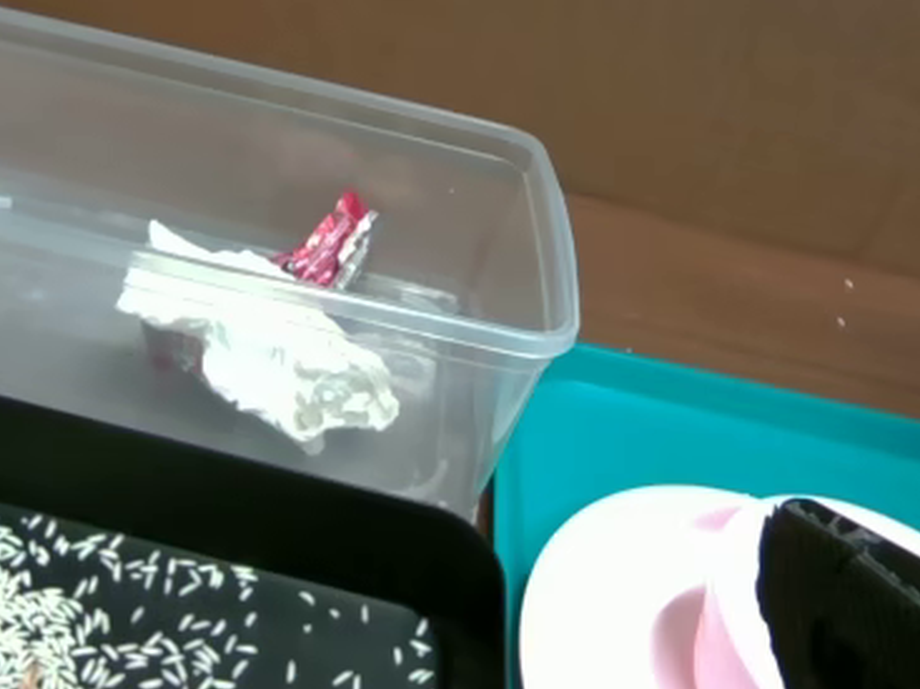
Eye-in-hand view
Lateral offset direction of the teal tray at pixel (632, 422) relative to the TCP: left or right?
Right.
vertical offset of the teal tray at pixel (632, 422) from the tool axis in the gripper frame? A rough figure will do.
Down by 0.18 meters.
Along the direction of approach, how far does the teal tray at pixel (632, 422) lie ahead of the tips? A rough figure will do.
About 0.24 meters.
